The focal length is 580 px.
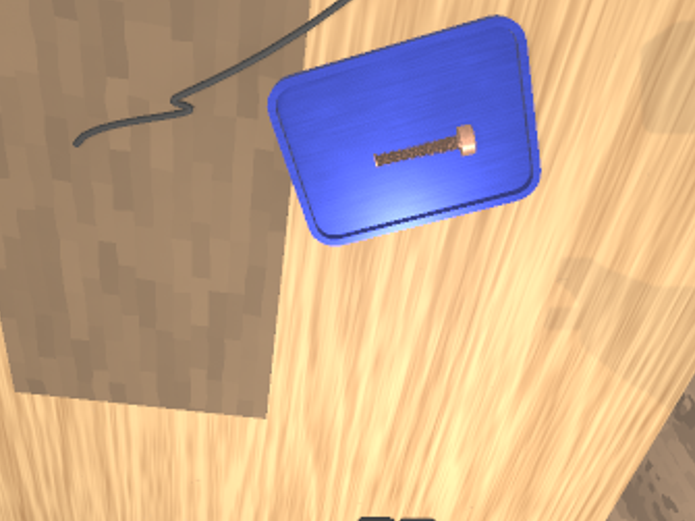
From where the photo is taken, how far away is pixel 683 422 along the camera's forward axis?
0.632 m

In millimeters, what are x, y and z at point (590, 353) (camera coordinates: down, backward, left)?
(78, -477, -203)

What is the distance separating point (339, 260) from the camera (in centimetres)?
43.4

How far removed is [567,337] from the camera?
0.468 m

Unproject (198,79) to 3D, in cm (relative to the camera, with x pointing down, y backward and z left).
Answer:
(-11.3, -37.1, 9.3)

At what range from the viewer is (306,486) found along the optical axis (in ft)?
1.828

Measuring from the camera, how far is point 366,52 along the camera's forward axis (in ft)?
1.179

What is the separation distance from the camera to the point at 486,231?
16.63 inches

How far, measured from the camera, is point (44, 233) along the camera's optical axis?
1.387ft

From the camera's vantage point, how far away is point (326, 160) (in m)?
0.392

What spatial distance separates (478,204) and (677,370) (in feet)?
0.813

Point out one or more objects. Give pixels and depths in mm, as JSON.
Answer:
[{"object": "bolt", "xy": [432, 148], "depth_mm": 375}, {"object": "tray", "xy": [403, 115], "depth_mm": 377}]
